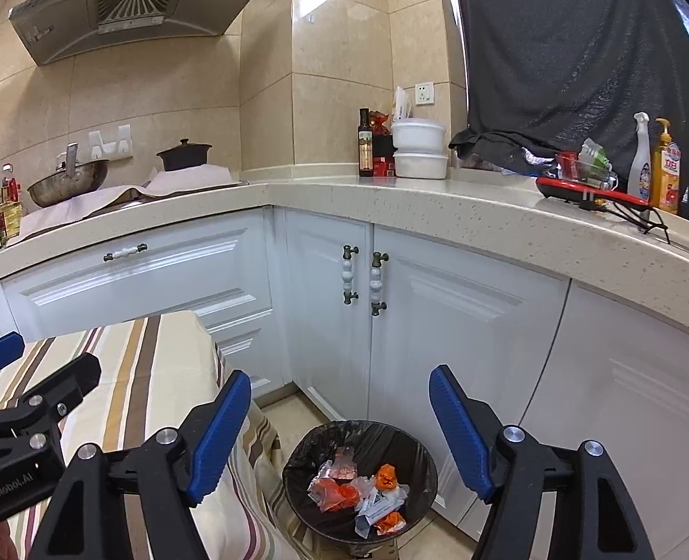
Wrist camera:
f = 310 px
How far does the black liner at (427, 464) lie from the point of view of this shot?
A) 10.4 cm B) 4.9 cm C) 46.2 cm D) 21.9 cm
C
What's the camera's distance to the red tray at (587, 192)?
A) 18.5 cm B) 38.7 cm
B
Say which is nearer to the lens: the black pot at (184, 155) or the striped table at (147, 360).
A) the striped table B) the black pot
A
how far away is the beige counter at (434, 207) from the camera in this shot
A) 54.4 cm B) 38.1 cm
B
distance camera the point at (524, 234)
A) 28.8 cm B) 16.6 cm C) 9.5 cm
A
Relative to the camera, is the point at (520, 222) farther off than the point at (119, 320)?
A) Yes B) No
B
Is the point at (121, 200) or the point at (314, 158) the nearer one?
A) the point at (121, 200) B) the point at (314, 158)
A
